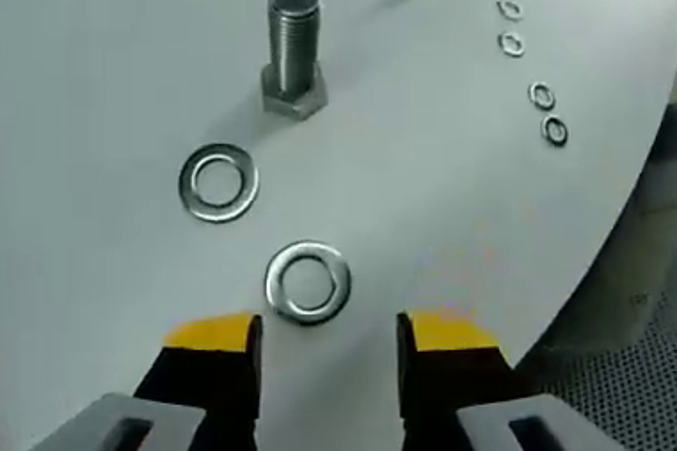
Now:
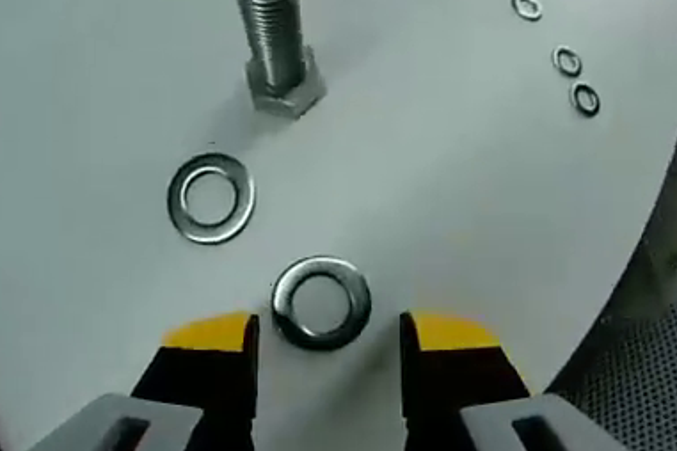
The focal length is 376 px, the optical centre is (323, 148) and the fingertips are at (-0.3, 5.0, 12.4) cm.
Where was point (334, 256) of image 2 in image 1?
[323, 243]
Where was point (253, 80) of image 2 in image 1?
[266, 83]
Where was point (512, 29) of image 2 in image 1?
[496, 63]
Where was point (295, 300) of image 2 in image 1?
[285, 279]
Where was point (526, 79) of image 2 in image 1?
[505, 110]
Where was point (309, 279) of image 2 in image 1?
[299, 260]
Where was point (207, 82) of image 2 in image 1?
[220, 82]
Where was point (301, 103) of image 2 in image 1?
[306, 109]
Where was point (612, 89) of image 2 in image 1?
[582, 124]
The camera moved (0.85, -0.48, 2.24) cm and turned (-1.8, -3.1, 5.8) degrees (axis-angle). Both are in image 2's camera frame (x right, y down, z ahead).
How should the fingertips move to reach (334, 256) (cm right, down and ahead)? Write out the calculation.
In image 1: (323, 243)
Lens distortion: small
With the camera's turn undone = (323, 243) rotated by (1.8, 3.1, -5.8) degrees = (352, 229)
Parallax in y = 229 - 256 = -27 px
Pixels from centre = 229 - 148 = 81 px
Depth = (focal length * move down - pixels from centre * move ahead) / parallax = (376 * (-0.48) - 81 * 2.24) / (-27) = (-180.48 - 181.44) / (-27) = -361.92 / (-27) = 13.4 cm
Right of the camera ~ 0.4 cm
Down from the camera ~ 4.0 cm
Offset = (right, down, depth) - fingertips = (0.4, 4.0, 13.4) - (-0.3, 5.0, 12.4) = (0.7, -1.0, 1.0) cm
Would the fingertips close on that exact spot? maybe
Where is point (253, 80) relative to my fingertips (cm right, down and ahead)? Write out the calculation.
In image 1: (266, 83)
Lens distortion: small
With the camera's turn undone = (266, 83) rotated by (1.8, 3.1, -5.8) degrees = (280, 76)
Parallax in x = 280 - 253 = 27 px
Pixels from centre = 280 - 323 = -43 px
Depth = (focal length * move right - pixels from centre * move ahead) / parallax = (376 * 0.85 - (-43) * 2.24) / 27 = (319.6 - (-96.32)) / 27 = 415.92 / 27 = 15.4 cm
Right of the camera = (x - centre x) * depth / focal length = (253 - 323) * 15.4 / 376 = -2.9 cm
Down from the camera = (y - centre y) * depth / focal length = (80 - 148) * 15.4 / 376 = -2.8 cm
Offset = (right, down, depth) - fingertips = (-2.9, -2.8, 15.4) - (-0.3, 5.0, 12.4) = (-2.6, -7.8, 3.0) cm
Would the fingertips close on that exact spot? no
